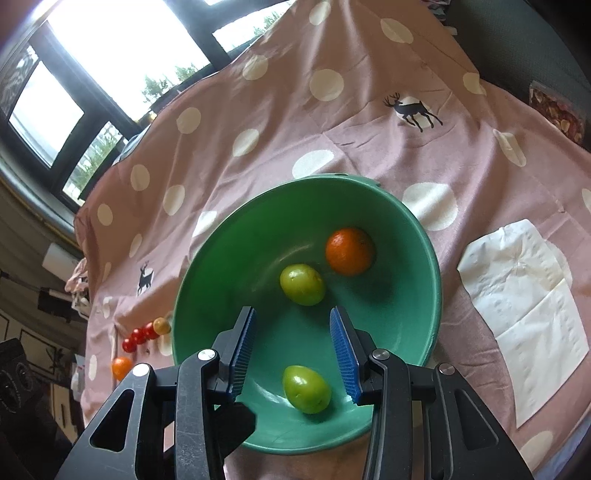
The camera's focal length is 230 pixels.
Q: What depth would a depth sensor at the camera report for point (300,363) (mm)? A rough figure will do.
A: 186 mm
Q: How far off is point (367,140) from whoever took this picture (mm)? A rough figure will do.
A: 304 mm
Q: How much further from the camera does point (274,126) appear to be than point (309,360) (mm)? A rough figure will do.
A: 209 mm
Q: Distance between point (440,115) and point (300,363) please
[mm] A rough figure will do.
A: 400 mm
